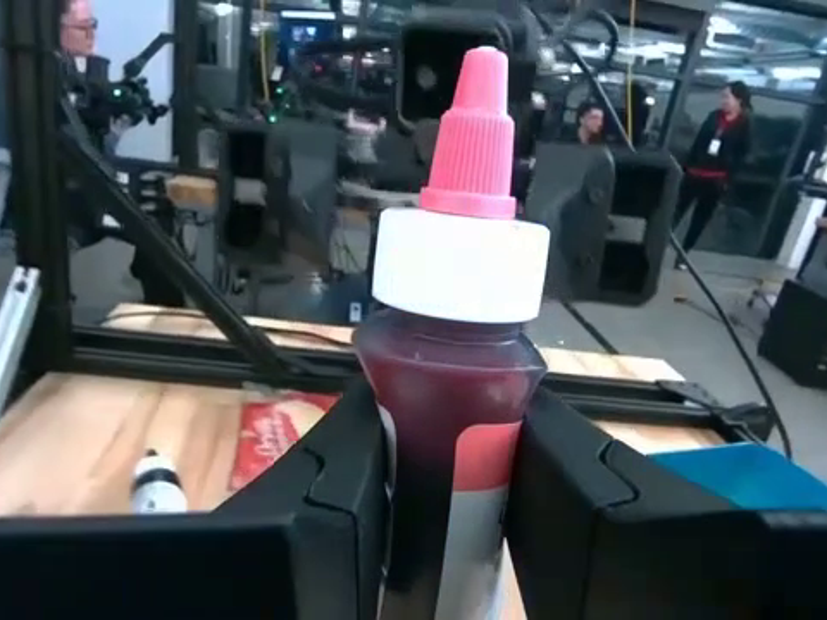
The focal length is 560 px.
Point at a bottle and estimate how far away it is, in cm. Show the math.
Location: (450, 359)
Edge pixels: (355, 331), (524, 336)
Size in pixels = √((524 − 355)² + (336 − 331)²) = 169 px
Real size ≈ 2.5 cm
Distance from the camera = focal length × real size ÷ size in pixels = 560 × 2.5 ÷ 169 = 8.3 cm
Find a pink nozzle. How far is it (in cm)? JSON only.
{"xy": [464, 190], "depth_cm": 8.1}
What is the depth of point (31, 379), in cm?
53.5
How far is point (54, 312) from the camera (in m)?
0.530
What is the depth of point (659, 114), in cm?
472.0
